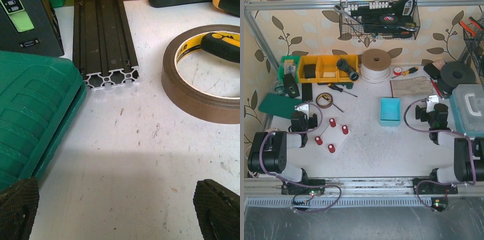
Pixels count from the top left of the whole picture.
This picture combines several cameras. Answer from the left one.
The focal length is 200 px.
the move, not forward, that aims the claw at the tape roll at pixel (219, 100), in centimeters? Positive means right and up.
(+7.3, +2.5)
gripper-frame offset to the green case at pixel (4, 135), in centimeters? Count right and up and forward as positive.
(-6.7, +1.5, +2.7)
how far forward along the gripper's pointing direction is the tape roll at pixel (219, 100) relative to the finger tips
Report lengths in centimeters.
6.3
Tell me the up/down offset of the black extrusion at pixel (104, 45) relative to the end effector's line of sight in the wrist image. Report lengths in centimeters. Positive means up.
+5.7
How much farther forward along the tool axis is the black extrusion at pixel (104, 45) than the fingertips, in centimeters?
13.4
In the left-right direction, how far is the black extrusion at pixel (104, 45) from the fingers, in centimeters? Count right as positive.
-1.5
